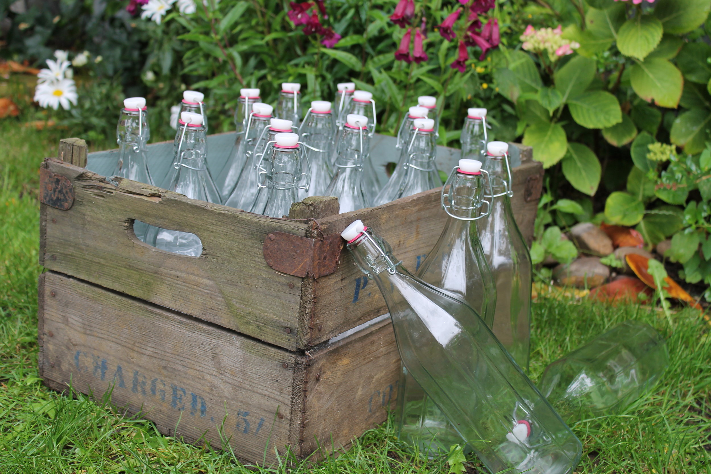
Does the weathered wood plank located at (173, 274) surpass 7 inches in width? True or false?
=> false
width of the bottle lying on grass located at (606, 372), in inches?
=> 3.4
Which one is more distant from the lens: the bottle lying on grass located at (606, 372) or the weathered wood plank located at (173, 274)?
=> bottle lying on grass
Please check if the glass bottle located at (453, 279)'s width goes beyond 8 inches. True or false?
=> false
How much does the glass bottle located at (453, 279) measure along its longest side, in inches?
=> 12.0
